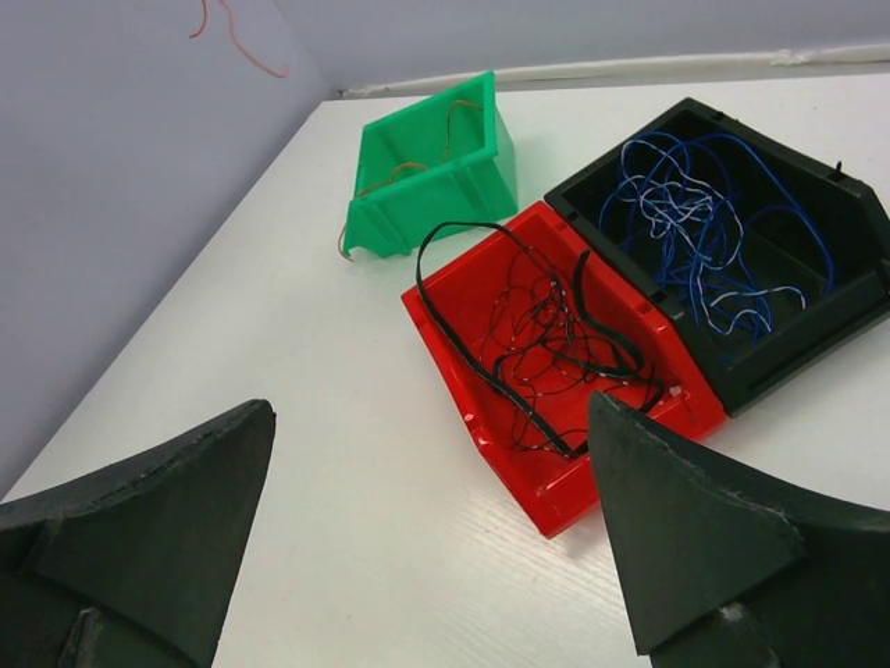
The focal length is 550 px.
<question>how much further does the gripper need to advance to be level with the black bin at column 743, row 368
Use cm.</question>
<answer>About 9 cm, forward only.</answer>
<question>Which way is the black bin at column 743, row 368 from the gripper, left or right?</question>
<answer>I'm going with right.</answer>
